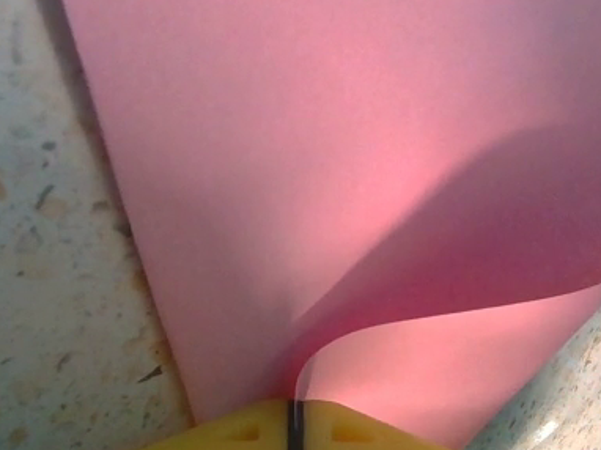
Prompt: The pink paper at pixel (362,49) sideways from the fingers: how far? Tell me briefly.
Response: 0.008 m right, roughly.

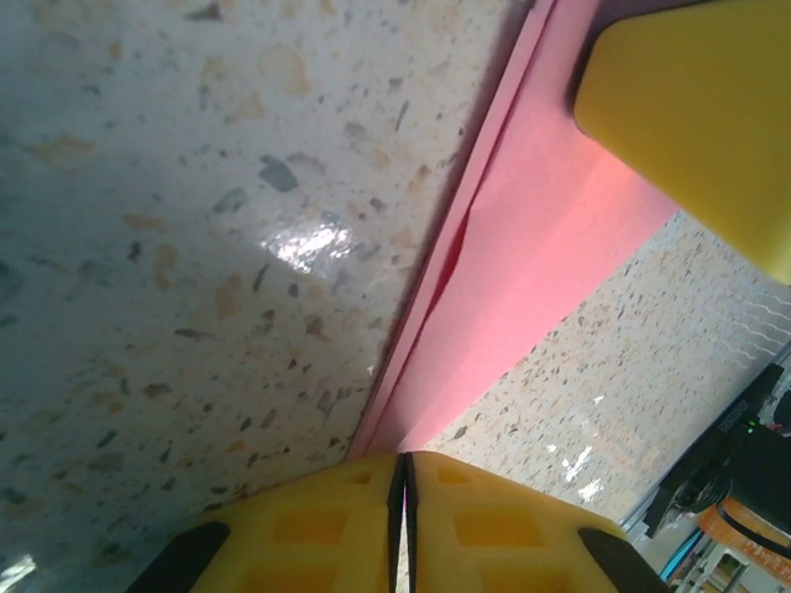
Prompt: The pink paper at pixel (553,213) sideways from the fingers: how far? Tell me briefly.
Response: 0.027 m right, roughly.

